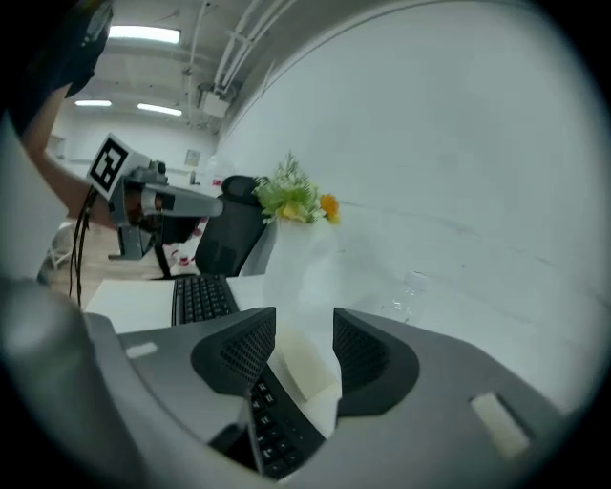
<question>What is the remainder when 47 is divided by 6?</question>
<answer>The remainder is 5.</answer>
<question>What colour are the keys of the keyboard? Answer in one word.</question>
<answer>Black</answer>
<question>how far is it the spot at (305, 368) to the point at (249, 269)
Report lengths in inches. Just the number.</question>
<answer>28.2</answer>
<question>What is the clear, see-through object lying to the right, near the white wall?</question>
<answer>A clear plastic bottle</answer>
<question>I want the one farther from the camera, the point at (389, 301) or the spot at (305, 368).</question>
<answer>point at (389, 301)</answer>
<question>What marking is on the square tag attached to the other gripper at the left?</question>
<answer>It has a black-and-white blocky pattern, like a printed square marker.</answer>
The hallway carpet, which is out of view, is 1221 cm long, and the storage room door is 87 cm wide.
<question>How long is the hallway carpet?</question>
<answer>The hallway carpet is 1221 cm long.</answer>
